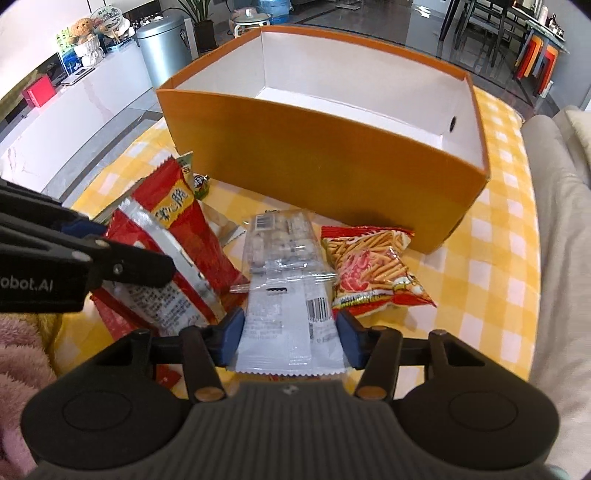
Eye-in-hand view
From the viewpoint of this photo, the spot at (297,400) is 5 centimetres away.
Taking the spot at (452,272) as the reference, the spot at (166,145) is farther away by 9 centimetres.
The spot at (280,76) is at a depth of 37 centimetres.
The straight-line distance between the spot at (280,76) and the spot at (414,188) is 30 centimetres.
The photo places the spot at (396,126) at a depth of 35 centimetres.
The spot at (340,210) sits 26 centimetres from the camera.
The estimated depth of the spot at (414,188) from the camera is 19 centimetres.
